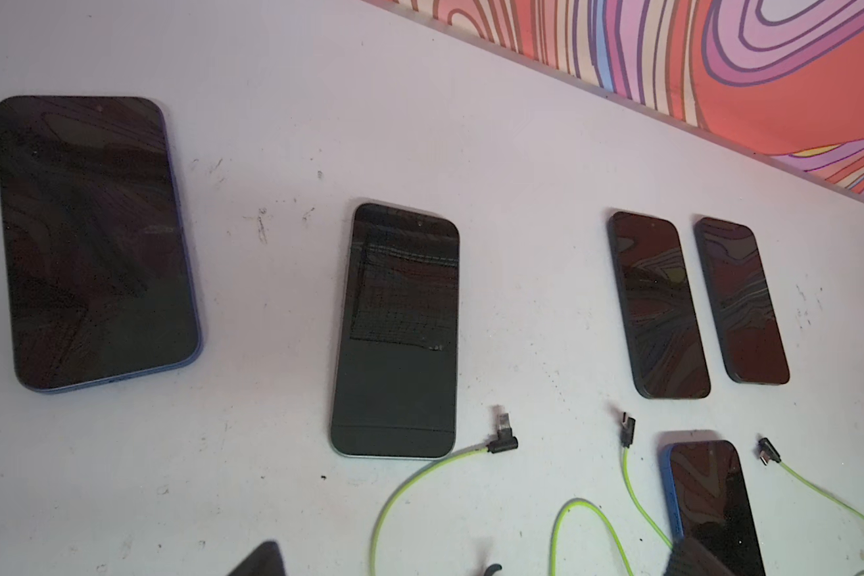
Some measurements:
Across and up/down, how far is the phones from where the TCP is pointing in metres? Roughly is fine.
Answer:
Left 0.19 m / up 0.02 m
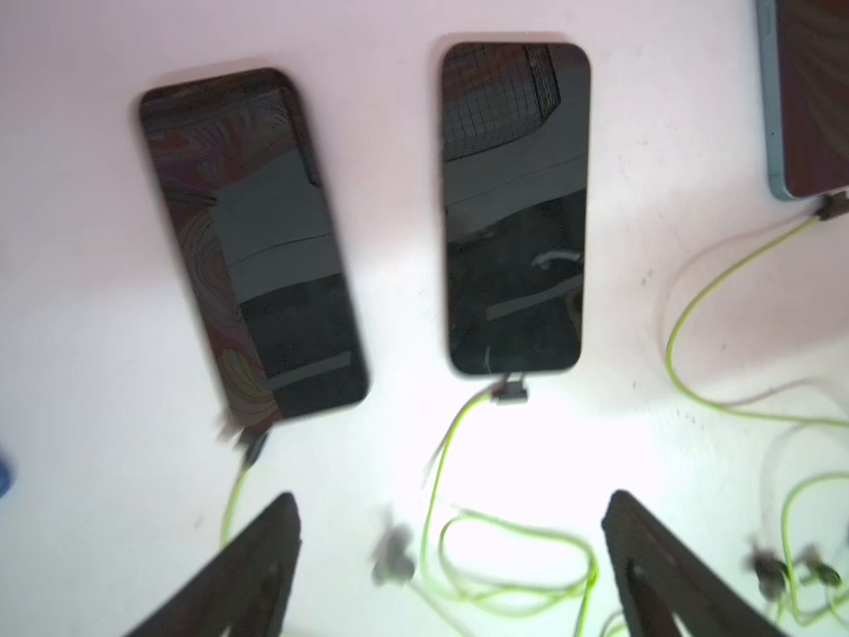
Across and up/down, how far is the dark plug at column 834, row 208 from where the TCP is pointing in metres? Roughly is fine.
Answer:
Right 0.21 m / up 0.05 m
